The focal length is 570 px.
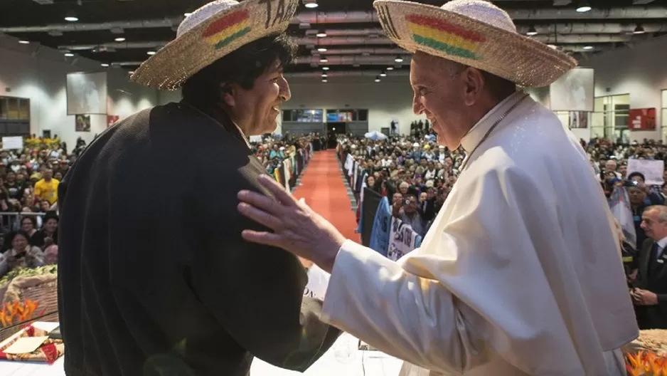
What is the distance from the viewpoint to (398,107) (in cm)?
4244

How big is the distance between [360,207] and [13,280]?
26.6 ft

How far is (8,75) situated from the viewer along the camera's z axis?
891 inches

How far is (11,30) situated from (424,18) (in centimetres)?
2206

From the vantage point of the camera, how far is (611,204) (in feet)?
24.7

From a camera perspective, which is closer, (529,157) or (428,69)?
(529,157)

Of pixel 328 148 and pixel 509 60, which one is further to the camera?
pixel 328 148

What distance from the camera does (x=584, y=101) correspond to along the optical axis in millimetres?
14945

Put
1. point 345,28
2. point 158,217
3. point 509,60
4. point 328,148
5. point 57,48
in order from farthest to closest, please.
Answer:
point 328,148, point 57,48, point 345,28, point 509,60, point 158,217

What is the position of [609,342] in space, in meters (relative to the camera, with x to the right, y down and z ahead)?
(0.66, 0.37, 1.36)

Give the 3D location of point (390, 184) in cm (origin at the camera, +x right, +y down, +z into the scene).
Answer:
(105, -6, 1044)

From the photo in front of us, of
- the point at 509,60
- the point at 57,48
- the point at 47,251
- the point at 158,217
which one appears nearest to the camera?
the point at 158,217

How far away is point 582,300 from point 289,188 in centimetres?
1505

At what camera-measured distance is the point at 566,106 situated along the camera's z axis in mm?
14648

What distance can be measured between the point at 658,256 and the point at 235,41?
15.7 ft

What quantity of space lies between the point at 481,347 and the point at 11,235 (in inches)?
285

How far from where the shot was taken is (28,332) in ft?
8.38

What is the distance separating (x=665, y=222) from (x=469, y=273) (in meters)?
4.62

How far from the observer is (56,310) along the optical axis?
3.02 meters

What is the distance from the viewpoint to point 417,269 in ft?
4.30

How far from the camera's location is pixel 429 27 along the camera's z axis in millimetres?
1425

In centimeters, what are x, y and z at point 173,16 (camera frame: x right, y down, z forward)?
(-515, -552, 1830)
